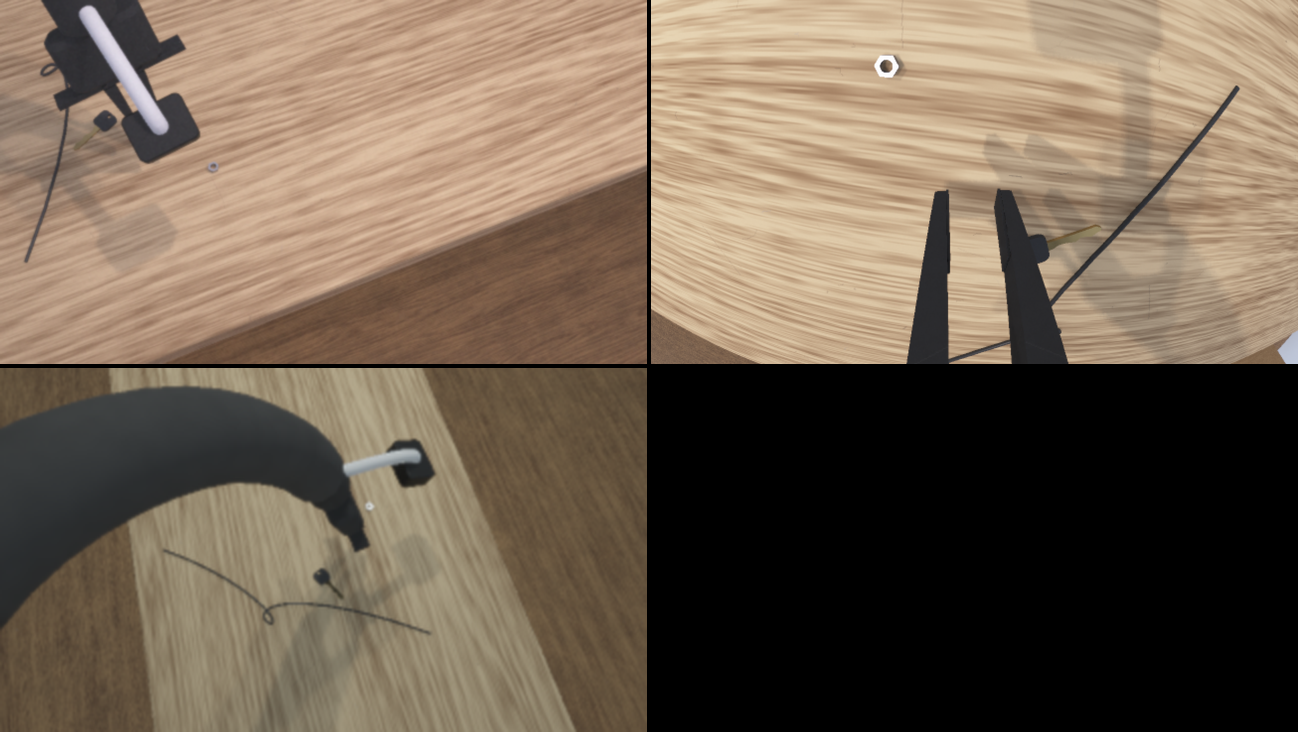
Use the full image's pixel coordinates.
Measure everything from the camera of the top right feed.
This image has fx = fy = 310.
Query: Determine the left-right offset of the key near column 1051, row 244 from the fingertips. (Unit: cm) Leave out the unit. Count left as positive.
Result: -5.5
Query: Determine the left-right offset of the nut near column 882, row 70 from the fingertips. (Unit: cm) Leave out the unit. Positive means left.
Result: +3.7
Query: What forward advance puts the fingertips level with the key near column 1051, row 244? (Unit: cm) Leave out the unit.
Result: 2.1
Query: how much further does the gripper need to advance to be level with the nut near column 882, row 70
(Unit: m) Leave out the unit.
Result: 0.061
